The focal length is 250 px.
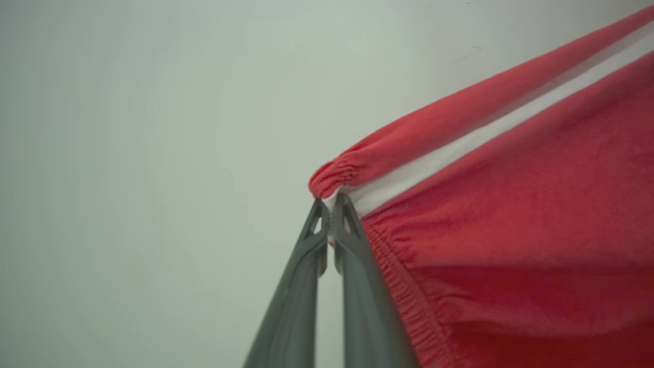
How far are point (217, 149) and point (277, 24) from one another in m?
0.287

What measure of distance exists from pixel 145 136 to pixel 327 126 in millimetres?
339

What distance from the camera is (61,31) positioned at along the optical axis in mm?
398

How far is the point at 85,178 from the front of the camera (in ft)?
1.331

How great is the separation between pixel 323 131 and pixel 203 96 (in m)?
0.238

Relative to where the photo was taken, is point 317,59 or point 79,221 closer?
point 79,221

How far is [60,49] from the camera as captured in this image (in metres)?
0.397

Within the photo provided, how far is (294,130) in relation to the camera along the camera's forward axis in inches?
19.49

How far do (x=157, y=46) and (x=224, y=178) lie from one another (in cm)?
27.6

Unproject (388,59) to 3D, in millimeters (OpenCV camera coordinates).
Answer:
(134, -303, 548)

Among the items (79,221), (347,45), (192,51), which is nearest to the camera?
(79,221)

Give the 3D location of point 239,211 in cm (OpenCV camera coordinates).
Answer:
(-16.6, 3.1, 46.4)

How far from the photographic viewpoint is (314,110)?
50.6 cm

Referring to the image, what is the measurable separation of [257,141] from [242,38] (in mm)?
211

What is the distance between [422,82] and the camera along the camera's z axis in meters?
0.562

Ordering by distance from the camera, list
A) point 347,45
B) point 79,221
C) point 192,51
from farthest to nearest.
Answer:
point 347,45 > point 192,51 > point 79,221

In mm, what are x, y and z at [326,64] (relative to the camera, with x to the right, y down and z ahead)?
(-5, -276, 517)

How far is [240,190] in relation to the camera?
0.467 metres

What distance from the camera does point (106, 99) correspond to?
421mm

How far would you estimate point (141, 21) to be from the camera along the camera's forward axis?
0.438 meters

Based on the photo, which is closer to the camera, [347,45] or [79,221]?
[79,221]

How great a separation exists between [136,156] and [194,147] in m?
0.099
